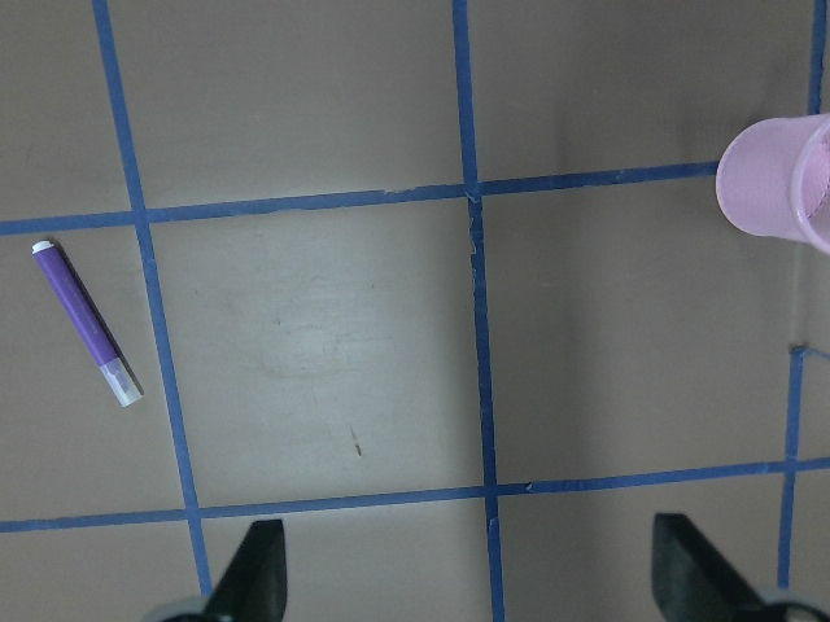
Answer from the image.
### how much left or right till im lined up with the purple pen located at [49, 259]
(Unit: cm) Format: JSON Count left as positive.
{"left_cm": 27.8}

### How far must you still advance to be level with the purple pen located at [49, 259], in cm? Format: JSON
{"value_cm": 27.6}

